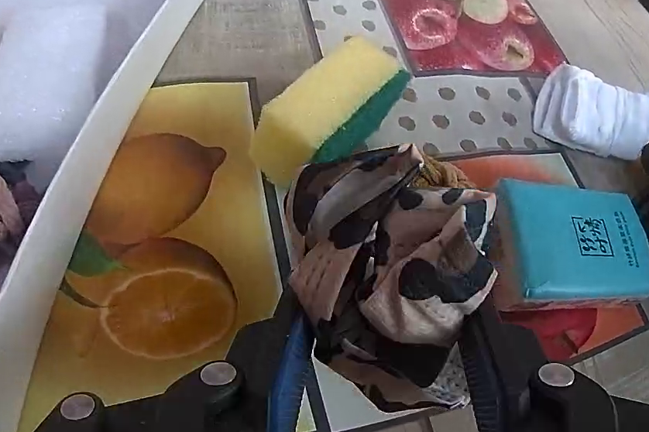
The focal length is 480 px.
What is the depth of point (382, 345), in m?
0.098
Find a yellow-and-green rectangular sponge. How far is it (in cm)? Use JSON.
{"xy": [324, 111], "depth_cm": 16.4}
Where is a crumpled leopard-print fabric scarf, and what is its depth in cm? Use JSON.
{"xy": [389, 278], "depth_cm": 9.7}
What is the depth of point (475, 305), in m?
0.096
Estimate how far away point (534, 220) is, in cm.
17.6
